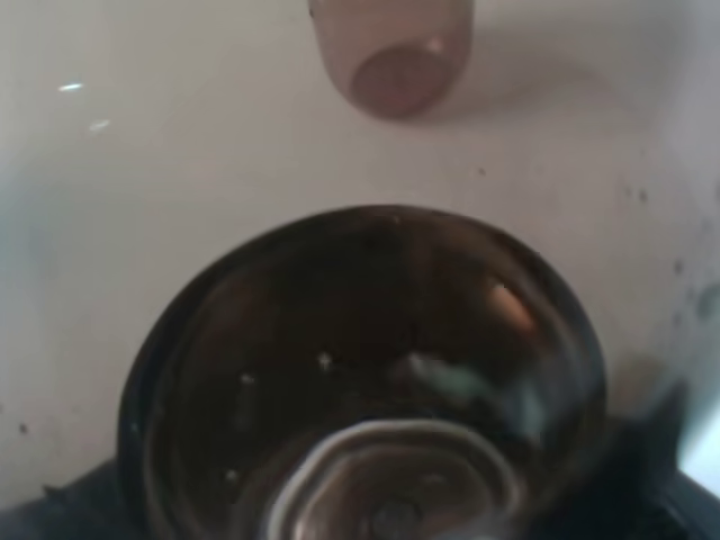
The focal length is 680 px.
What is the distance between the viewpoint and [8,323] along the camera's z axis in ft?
0.814

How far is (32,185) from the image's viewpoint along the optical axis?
282 millimetres

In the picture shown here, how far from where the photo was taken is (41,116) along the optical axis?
0.301 m

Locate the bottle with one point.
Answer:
[371,372]

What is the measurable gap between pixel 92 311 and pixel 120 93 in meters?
0.107

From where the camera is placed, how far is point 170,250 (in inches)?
10.20

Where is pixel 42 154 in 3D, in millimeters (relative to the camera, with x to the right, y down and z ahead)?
(-134, -49, 290)

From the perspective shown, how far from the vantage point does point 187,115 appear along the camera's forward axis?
0.958 feet

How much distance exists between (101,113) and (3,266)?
0.258 ft

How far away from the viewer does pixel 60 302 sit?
0.252m

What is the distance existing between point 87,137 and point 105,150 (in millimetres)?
12

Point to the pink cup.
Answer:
(390, 50)

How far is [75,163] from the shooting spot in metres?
0.285

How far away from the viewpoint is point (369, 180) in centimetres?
26.7

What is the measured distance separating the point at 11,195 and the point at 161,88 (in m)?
0.076

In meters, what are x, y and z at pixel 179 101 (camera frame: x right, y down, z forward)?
(-0.079, -0.073, 0.296)
